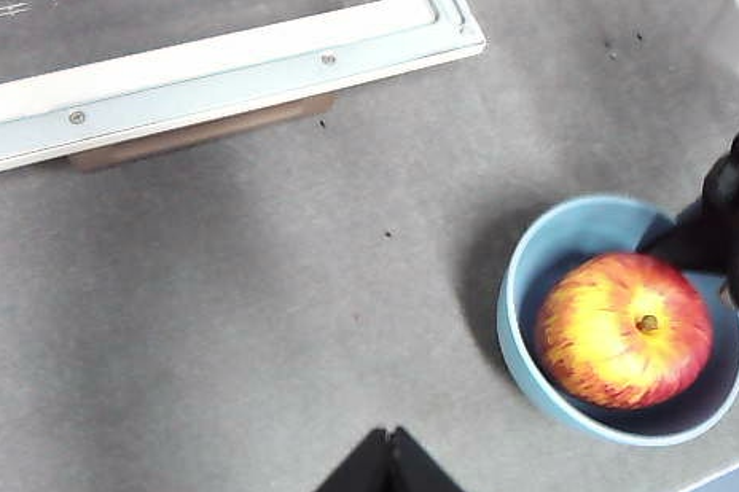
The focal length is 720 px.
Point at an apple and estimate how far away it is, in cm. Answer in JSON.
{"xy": [625, 324], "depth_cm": 32.0}
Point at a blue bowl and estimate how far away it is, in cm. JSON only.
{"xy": [583, 228], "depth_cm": 35.5}
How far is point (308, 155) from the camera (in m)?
0.389
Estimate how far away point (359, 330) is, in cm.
36.7
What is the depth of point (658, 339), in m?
0.318
